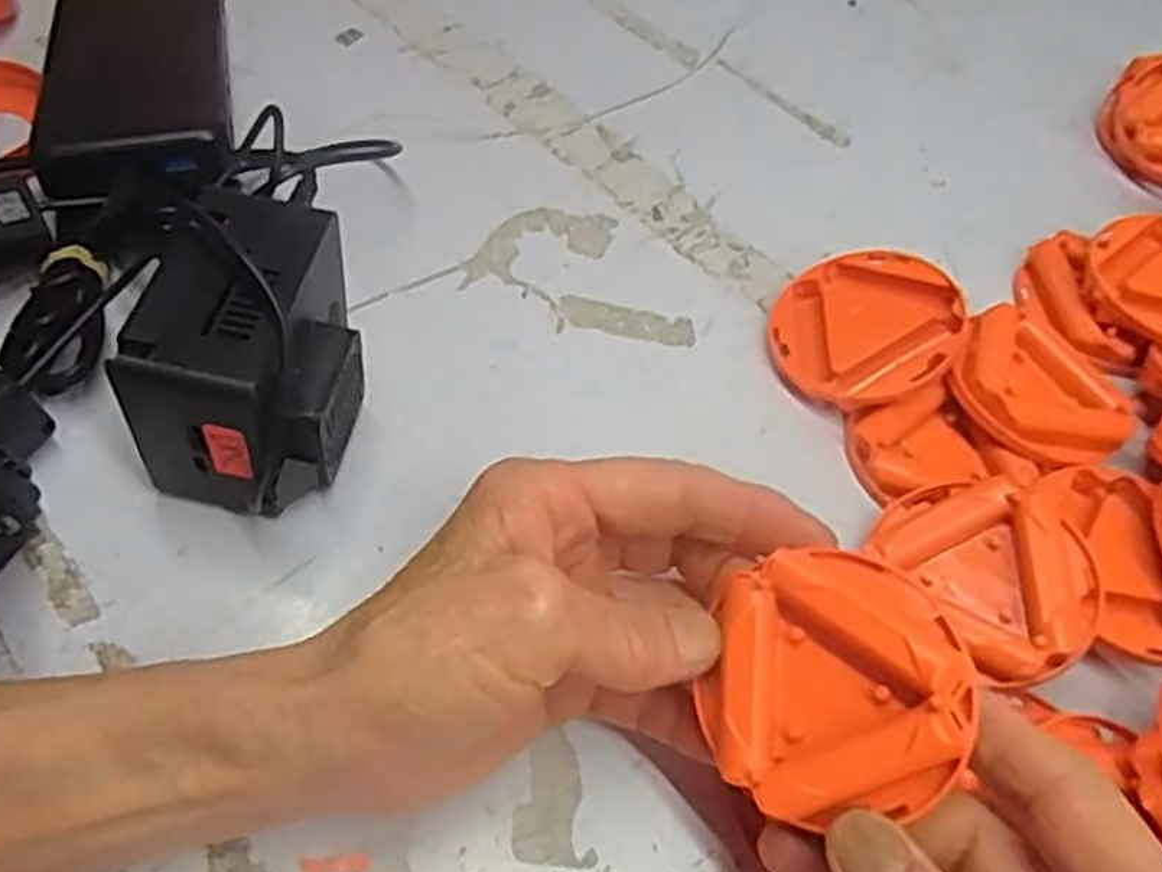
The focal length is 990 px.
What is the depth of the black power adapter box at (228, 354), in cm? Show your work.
Edge pixels: (234, 189), (234, 512)
Physical span ≈ 10.2 cm
Apparent span = 512 - 189 = 323 px
Depth = focal length · physical span / apparent span = 990 · 10.2 / 323 = 31.3 cm
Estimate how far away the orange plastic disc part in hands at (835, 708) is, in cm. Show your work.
Edge pixels: (691, 686), (981, 686)
Physical span ≈ 6.8 cm
Apparent span = 981 - 691 = 290 px
Depth = focal length · physical span / apparent span = 990 · 6.8 / 290 = 23.2 cm
